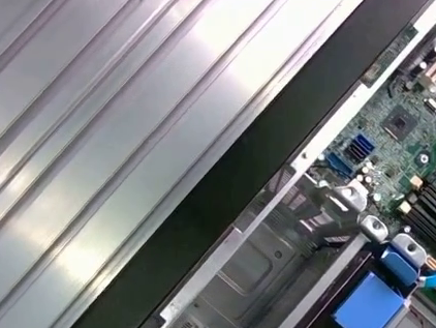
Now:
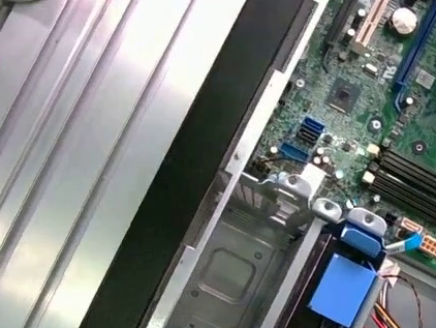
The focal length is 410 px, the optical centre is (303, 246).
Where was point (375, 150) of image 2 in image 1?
[418, 183]
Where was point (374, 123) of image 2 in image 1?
[422, 157]
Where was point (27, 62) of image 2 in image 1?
[107, 13]
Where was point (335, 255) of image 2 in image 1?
[371, 273]
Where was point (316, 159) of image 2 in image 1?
[359, 177]
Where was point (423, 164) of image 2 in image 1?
out of view
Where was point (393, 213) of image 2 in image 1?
hidden
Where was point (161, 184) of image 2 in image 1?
[228, 163]
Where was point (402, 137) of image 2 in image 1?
out of view
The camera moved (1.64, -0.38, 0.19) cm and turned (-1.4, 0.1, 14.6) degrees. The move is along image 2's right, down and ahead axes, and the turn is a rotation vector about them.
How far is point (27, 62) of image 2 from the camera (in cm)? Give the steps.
In image 1: (107, 13)
Lens distortion: too large to triangulate
Estimated depth ≈ 30.6 cm
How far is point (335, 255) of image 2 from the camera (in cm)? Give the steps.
In image 1: (371, 273)
Lens distortion: small
Without the rotation = (371, 273) rotated by (1.4, -0.1, -14.6) degrees = (374, 245)
Shift in x = 374 − 335 = 39 px
Pixels from centre = 374 − 303 = 71 px
Depth = (focal length × move right − pixels from centre × move ahead) / shift = (410 × 1.64 − 71 × 0.19) / 39 = (672.4 − 13.49) / 39 = 658.91 / 39 = 16.9 cm
